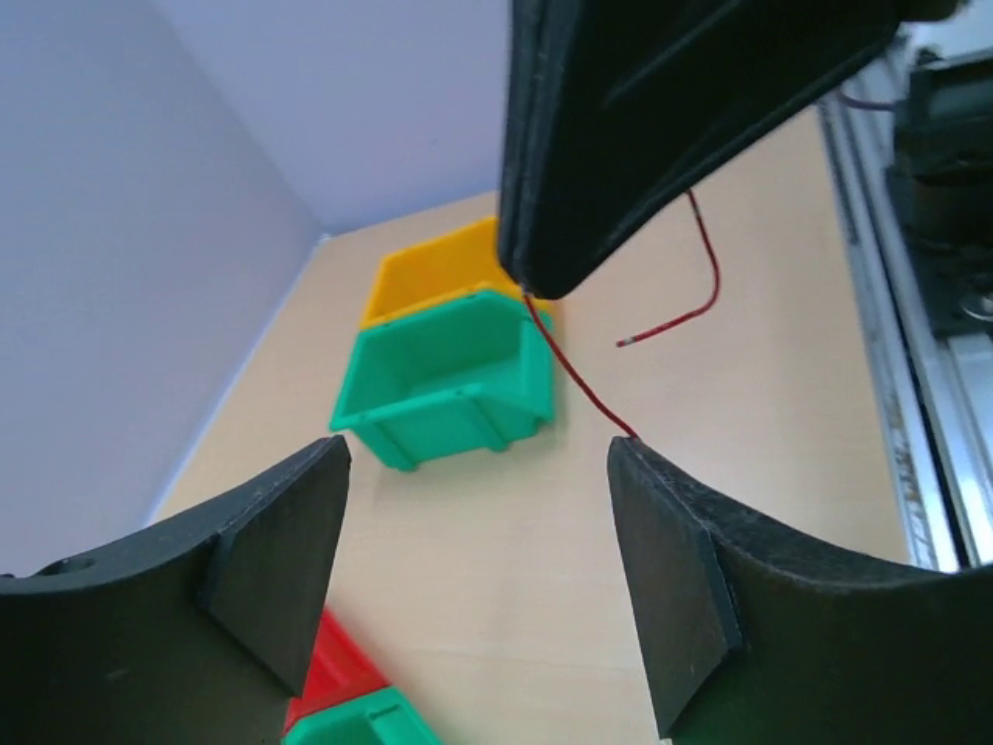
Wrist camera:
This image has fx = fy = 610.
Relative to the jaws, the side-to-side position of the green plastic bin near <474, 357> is 1.9 centimetres to the left.
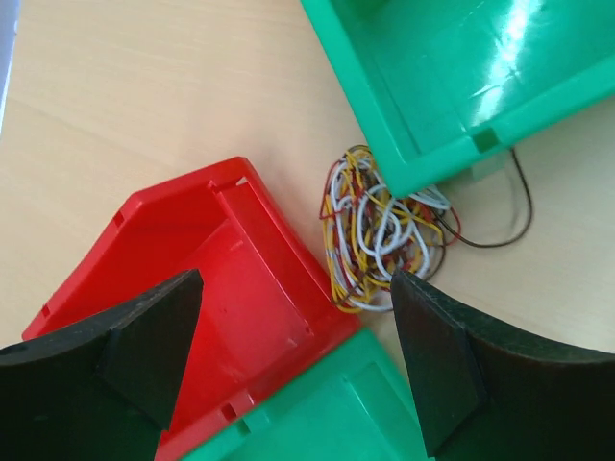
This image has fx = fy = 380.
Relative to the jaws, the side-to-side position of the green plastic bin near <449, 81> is 7.8 centimetres to the right.
